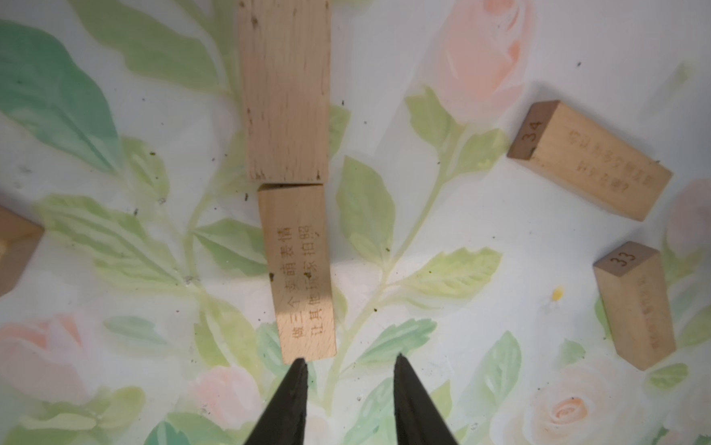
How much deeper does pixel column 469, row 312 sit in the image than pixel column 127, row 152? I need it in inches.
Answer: 2.0 inches
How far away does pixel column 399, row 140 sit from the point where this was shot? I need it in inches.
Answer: 4.6 inches
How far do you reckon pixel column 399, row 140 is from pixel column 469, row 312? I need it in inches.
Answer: 3.8 inches
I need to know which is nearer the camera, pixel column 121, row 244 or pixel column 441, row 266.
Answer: pixel column 121, row 244
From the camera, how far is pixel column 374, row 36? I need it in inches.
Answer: 4.1 inches
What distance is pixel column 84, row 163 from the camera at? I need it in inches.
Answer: 3.9 inches
